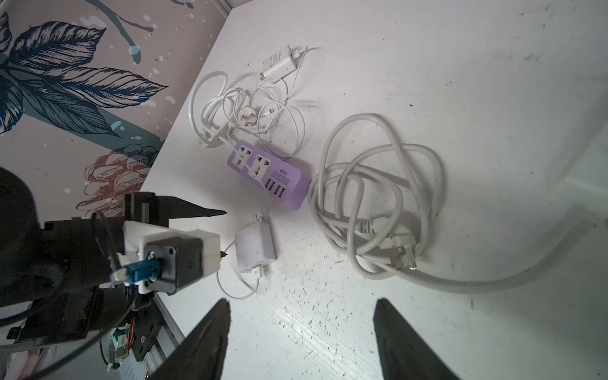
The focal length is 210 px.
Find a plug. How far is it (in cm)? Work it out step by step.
Location: (255, 248)
Edges: (234, 247), (273, 244)
Size in the image = sqrt((273 - 234)**2 + (247 - 244)**2) = 39 px
Physical size ~ 5.5 cm
Depth = focal length * physical size / size in the image = 210 * 5.5 / 39 = 29.6 cm
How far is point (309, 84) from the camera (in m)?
0.371
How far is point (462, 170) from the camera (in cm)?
21.2
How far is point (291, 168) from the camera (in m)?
0.288
